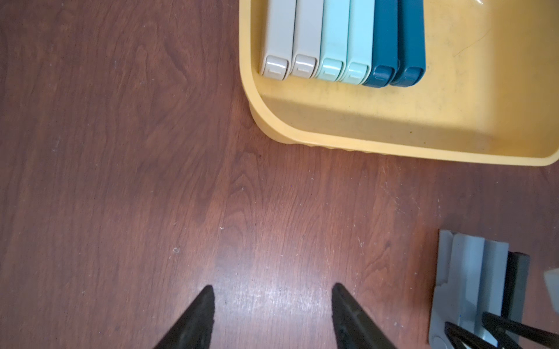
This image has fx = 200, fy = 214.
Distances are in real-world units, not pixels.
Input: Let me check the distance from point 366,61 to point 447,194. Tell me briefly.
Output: Somewhere around 20.0 cm.
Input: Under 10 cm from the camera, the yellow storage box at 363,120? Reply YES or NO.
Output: NO
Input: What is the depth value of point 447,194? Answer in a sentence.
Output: It's 26.0 cm away.
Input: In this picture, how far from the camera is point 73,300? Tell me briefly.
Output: Looks like 16.6 cm.
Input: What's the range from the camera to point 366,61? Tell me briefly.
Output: Looks like 19.6 cm.
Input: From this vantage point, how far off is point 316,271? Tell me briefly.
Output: Around 21.6 cm.
